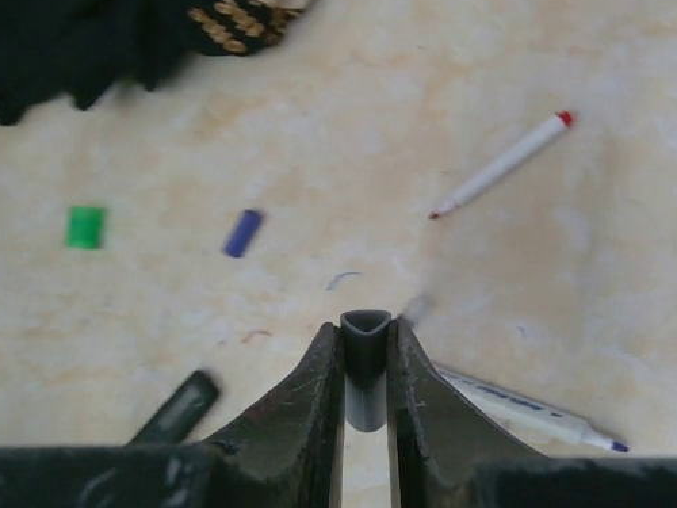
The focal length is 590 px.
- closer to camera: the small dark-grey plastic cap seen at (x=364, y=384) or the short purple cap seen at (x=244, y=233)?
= small dark-grey plastic cap
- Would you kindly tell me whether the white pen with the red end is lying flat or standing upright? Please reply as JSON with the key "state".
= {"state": "lying flat"}
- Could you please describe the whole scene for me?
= A dark gripper is over a pale surface on which white pens and small coloured pieces are scattered. Some dark fabric lies at the top left, and a black object is partly in view at the lower left.
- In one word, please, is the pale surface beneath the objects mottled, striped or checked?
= Mottled
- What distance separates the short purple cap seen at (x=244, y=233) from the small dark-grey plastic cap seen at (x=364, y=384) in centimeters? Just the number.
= 23.9
